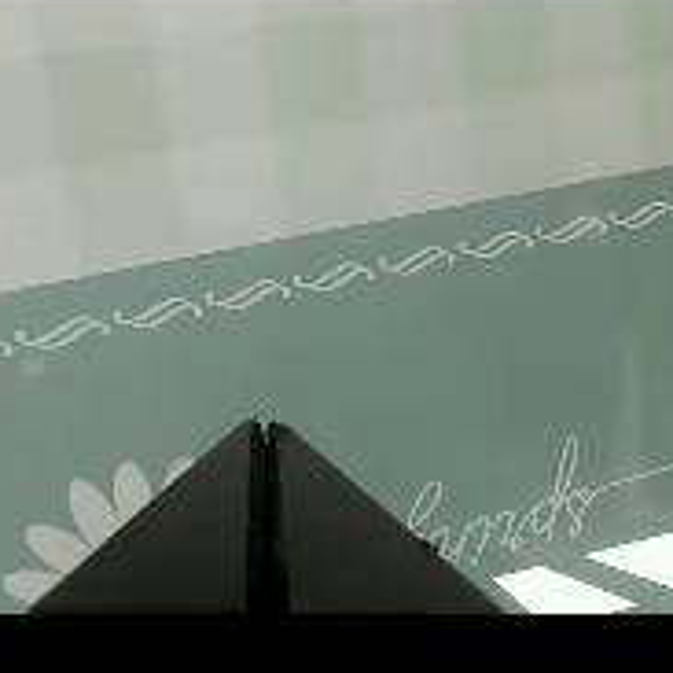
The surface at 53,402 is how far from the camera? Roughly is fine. ~32 cm
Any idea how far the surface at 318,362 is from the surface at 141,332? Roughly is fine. ~7 cm
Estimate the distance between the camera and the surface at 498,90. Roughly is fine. ~36 cm
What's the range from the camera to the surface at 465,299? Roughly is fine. ~36 cm
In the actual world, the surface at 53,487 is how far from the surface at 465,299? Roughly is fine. ~18 cm
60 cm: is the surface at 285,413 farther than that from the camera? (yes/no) no
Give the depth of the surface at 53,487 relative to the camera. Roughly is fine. ~32 cm
